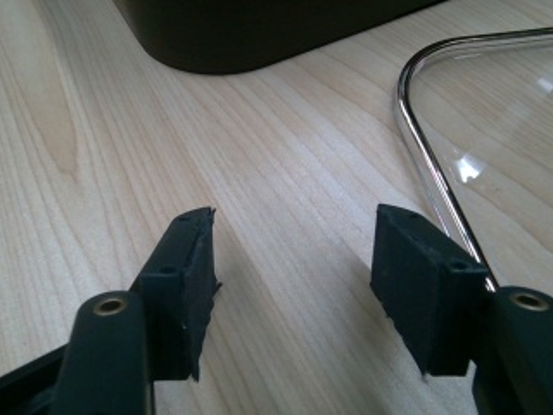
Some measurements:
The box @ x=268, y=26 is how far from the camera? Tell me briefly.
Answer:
Somewhere near 14.3 cm.
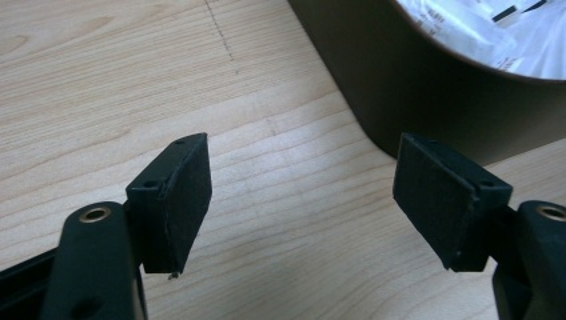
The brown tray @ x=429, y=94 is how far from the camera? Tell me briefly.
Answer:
Somewhere near 10.3 cm.
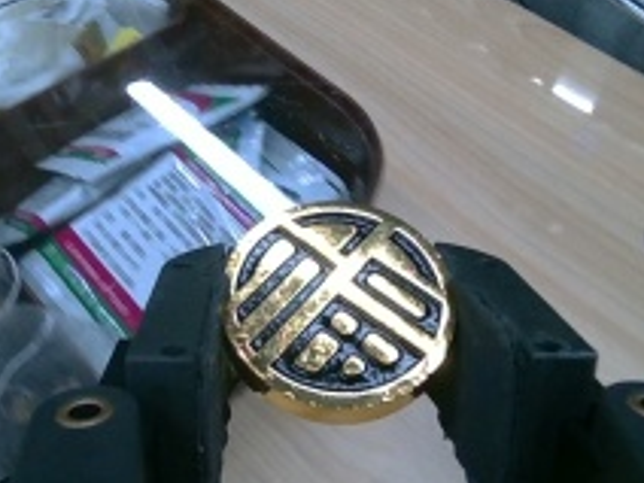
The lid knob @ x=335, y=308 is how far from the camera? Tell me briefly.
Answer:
Somewhere near 9.5 cm.
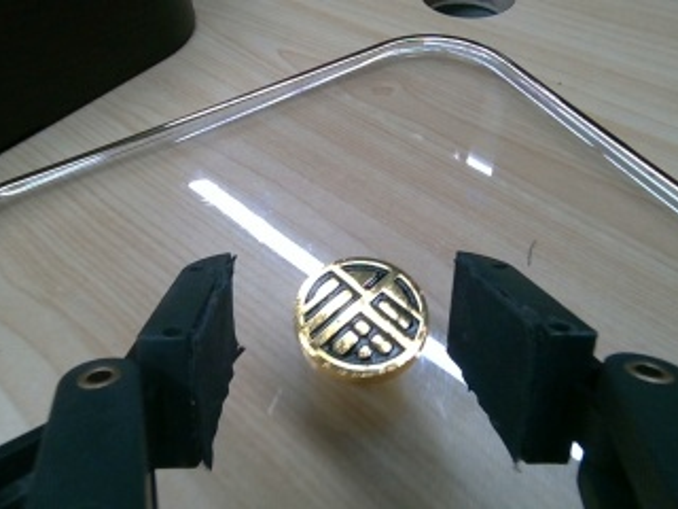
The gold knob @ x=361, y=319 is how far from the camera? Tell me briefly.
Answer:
Somewhere near 11.3 cm.
